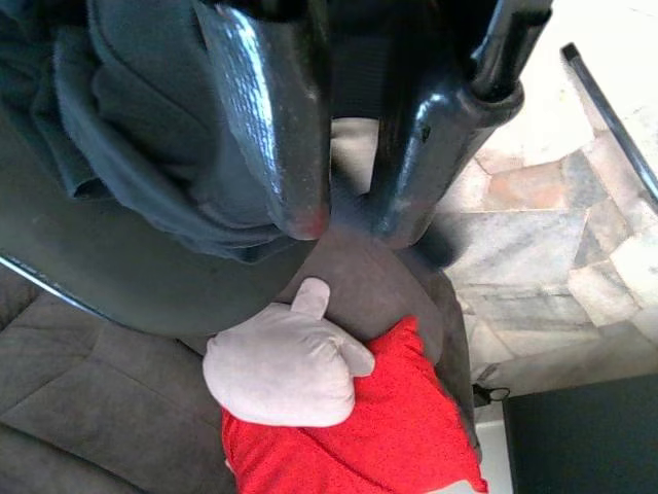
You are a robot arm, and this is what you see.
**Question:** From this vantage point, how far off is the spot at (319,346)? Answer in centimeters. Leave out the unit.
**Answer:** 53

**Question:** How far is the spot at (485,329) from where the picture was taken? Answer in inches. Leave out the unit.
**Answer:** 40

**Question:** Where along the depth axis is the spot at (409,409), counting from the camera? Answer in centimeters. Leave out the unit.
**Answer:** 58

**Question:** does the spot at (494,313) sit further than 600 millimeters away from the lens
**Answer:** yes

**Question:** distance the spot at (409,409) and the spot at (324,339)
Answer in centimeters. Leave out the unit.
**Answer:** 17

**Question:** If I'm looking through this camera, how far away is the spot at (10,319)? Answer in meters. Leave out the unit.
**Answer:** 0.58

